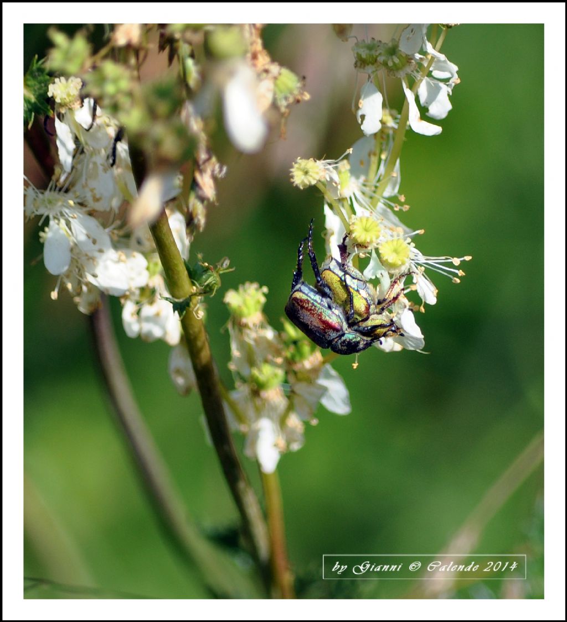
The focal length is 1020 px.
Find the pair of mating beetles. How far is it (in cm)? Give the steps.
Location: (339, 303)
Opposite edges: (295, 268), (401, 336)
Size in pixels = √((401 − 295)² + (336 − 268)²) = 126 px
Actual size ≈ 1.2 cm
Distance = focal length × actual size ÷ size in pixels = 1020 × 1.2 ÷ 126 = 9.7 cm
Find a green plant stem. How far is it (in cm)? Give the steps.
Location: (210, 391)
Opposite edges: (163, 212), (262, 567)
Size in pixels = √((262 − 163)² + (567 − 212)²) = 369 px
Actual size ≈ 3.5 cm
Distance = focal length × actual size ÷ size in pixels = 1020 × 3.5 ÷ 369 = 9.7 cm
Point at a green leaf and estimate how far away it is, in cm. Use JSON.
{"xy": [35, 91], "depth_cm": 9.7}
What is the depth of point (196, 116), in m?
0.079
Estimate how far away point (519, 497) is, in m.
0.134
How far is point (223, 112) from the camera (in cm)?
7.8
